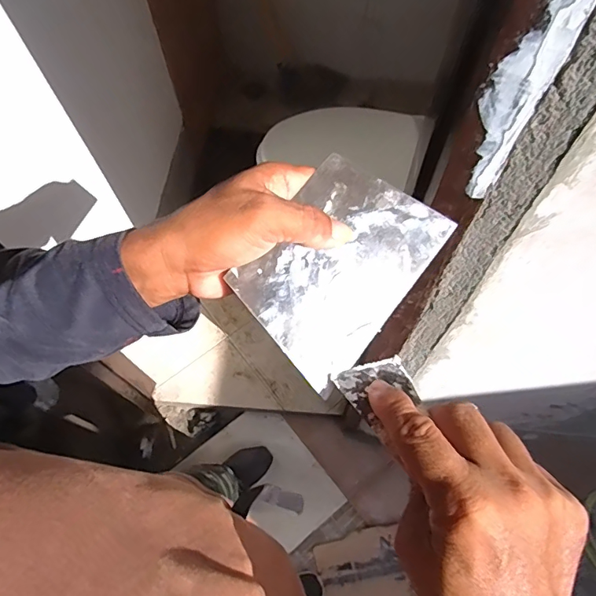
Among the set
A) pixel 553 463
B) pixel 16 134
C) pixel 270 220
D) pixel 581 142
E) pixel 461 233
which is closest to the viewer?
pixel 270 220

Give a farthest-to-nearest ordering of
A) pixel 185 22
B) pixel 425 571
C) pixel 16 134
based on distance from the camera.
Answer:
pixel 185 22, pixel 16 134, pixel 425 571

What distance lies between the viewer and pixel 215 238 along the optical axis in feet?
0.877

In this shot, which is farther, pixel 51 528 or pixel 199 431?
pixel 199 431

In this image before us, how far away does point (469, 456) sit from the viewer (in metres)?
0.231

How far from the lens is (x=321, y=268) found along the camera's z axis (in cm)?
30.1

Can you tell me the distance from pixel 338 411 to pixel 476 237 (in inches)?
47.08

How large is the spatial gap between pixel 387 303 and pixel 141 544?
0.214 metres

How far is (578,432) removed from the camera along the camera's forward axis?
1.126 m

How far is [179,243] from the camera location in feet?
0.887

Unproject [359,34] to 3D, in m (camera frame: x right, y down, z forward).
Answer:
(0.271, -1.159, 2.057)

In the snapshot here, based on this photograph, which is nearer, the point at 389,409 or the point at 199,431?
the point at 389,409

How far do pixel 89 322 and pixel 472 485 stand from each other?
258mm

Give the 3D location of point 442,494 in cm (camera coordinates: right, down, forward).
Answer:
(6.6, 9.0, 21.5)

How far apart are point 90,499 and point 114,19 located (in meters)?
1.287

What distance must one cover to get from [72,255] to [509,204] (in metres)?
0.330

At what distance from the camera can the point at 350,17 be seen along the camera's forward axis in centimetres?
205.9

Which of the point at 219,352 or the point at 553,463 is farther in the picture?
the point at 219,352

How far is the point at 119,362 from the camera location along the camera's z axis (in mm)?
1360

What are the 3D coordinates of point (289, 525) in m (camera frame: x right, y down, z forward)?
(-0.026, 0.715, 1.471)

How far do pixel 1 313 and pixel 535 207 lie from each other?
0.402 meters

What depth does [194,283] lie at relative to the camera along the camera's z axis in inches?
11.56

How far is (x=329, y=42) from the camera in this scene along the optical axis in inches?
84.02
